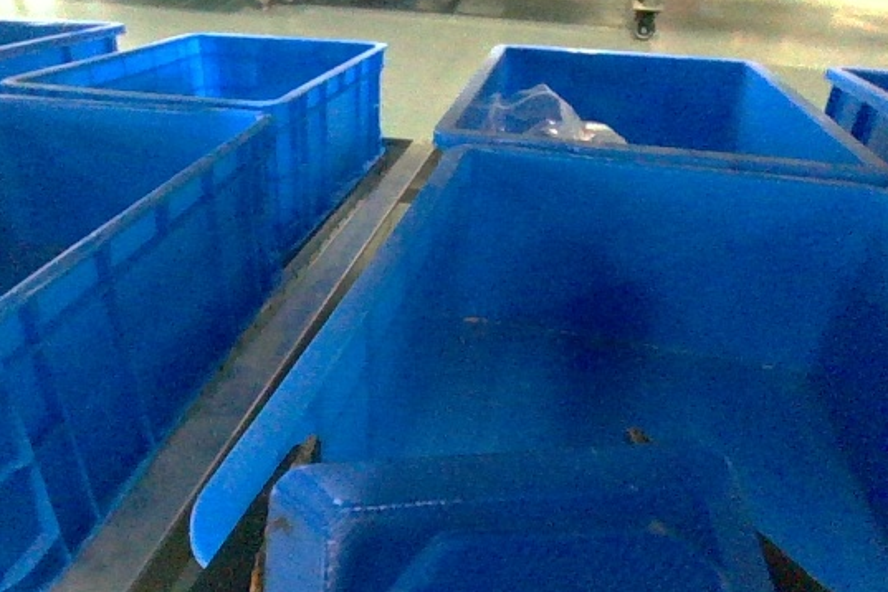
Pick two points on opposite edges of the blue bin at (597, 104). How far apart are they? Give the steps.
Actual span: about 34.7 cm
Opposite edges: (462, 93), (834, 125)
Apparent span = sqrt((834 - 462)^2 + (125 - 93)^2) = 373 px
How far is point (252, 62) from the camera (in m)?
1.025
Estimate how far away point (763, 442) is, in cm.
46.9
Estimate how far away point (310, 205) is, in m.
0.755
